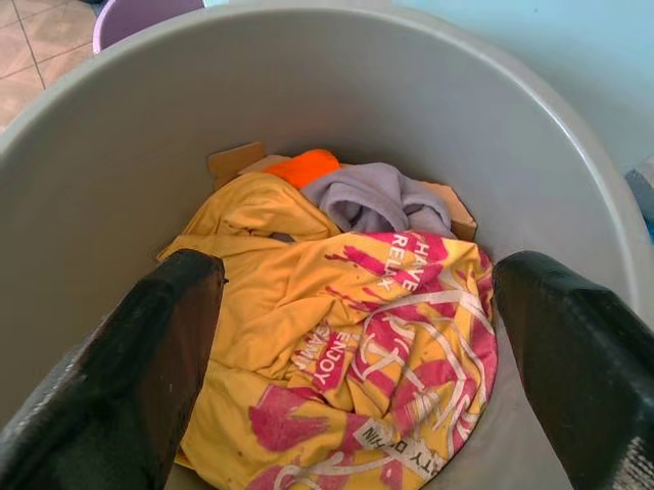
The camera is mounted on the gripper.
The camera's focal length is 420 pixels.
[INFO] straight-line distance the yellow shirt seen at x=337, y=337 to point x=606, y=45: 257 mm
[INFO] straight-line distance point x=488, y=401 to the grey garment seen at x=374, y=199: 156 mm
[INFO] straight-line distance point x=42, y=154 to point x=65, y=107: 30 mm
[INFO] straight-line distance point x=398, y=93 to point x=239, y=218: 152 mm
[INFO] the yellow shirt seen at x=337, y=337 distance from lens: 311 mm
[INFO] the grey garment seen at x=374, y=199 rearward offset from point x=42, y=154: 58 mm
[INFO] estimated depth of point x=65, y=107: 238 mm
